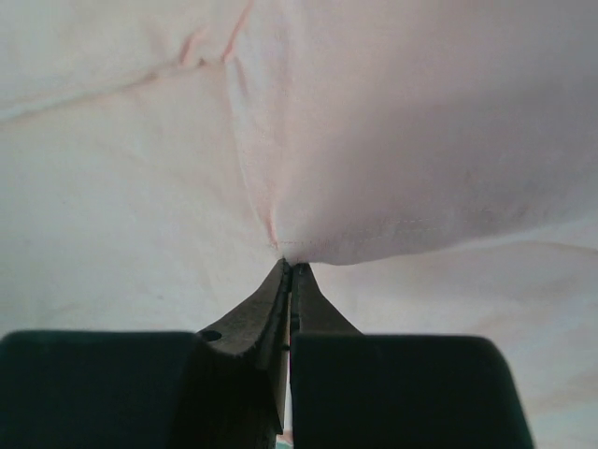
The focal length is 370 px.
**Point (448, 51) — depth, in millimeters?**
Approximately 135 millimeters.

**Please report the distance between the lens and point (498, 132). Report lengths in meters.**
Approximately 0.146 meters.

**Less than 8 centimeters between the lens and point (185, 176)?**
No.

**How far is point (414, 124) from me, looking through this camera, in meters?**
Approximately 0.153 meters.

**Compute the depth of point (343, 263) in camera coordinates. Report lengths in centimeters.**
Approximately 19.2 centimeters.

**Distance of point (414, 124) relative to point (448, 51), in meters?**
Approximately 0.030 meters.

